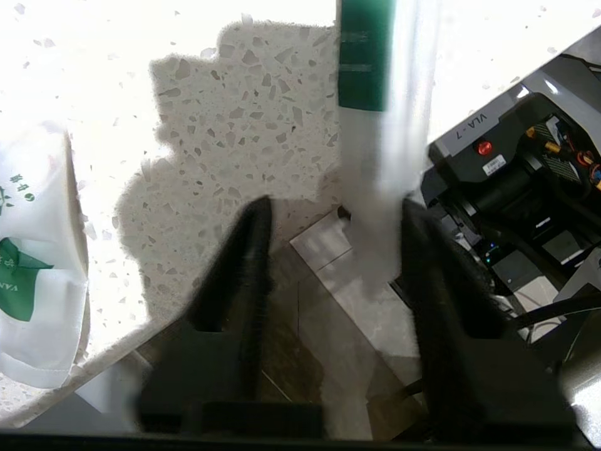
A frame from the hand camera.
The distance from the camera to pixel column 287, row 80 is 126 mm.
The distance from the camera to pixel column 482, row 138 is 769 mm.
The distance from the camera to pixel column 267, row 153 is 133 mm.
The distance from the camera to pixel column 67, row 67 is 123 mm.
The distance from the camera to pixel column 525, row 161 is 833 mm.
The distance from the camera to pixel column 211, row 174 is 135 mm.
